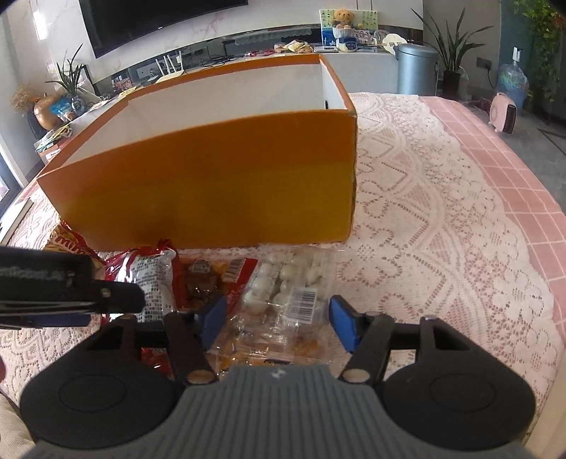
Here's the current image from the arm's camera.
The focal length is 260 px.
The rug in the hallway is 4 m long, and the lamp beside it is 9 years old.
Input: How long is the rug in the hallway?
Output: The rug in the hallway is 4 m long.
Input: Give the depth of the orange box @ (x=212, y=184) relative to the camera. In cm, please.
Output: 17.6
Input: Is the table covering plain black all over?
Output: No, the table covering is pale with a lacy pattern.
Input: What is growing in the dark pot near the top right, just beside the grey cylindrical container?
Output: It is a plant with long, spiky leaves.
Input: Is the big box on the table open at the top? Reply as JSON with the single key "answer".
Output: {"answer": "yes"}
